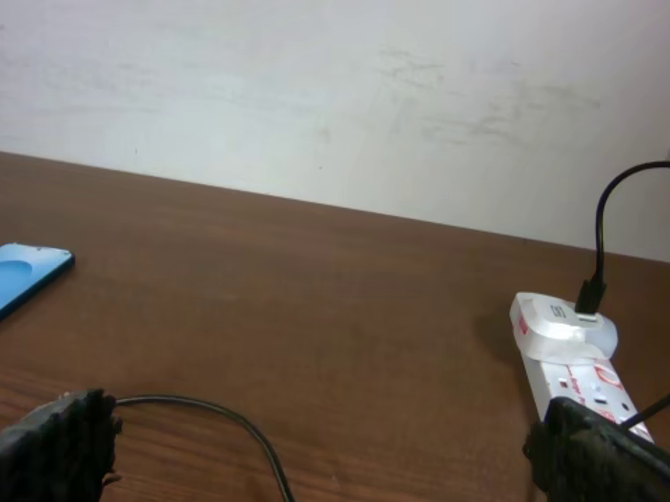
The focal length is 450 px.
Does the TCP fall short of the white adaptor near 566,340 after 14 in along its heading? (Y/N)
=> N
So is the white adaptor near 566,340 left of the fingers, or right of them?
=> Right, I think.
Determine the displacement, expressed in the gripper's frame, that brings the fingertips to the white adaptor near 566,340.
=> You'd move 6.9 in right, 5.2 in down and 8.2 in forward.
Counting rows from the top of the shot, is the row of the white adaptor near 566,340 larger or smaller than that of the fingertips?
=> The row number is smaller for the white adaptor near 566,340.
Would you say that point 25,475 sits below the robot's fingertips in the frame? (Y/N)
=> Y.
